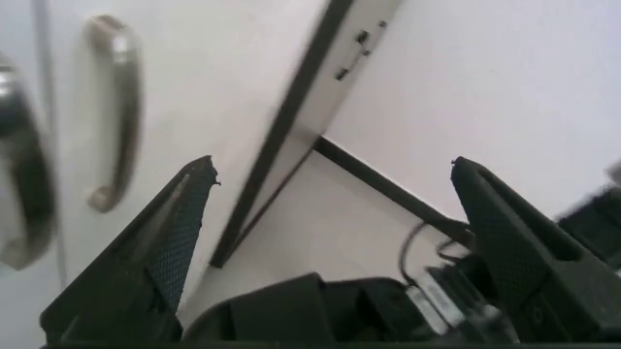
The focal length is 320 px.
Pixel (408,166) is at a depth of 44.5 inches.
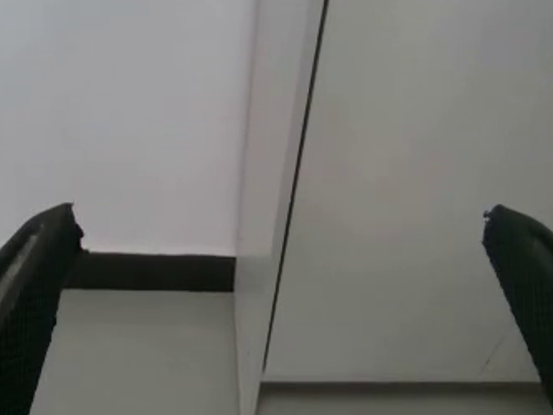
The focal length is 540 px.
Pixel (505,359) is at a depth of 25.2 inches.
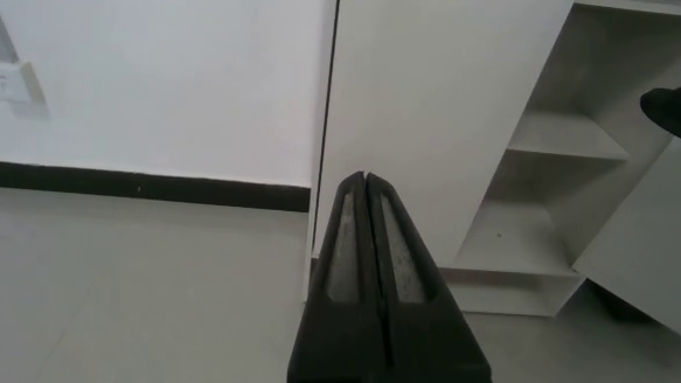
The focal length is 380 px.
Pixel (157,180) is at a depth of 35.7 inches.
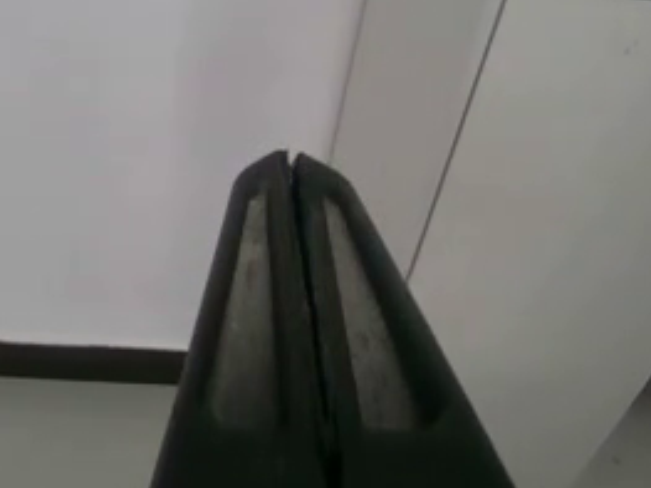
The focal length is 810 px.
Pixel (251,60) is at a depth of 34.0 inches.
